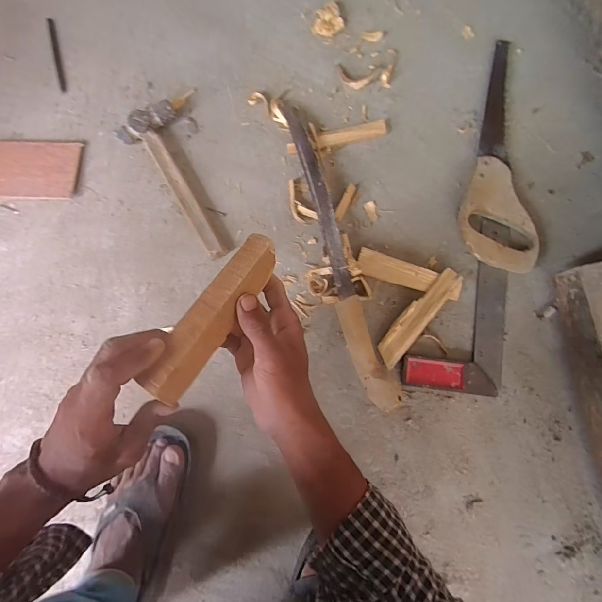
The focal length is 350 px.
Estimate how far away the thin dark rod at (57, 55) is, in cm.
58.2
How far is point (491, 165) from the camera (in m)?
0.469
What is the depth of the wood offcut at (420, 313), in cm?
47.1
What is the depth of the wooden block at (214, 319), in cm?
29.5
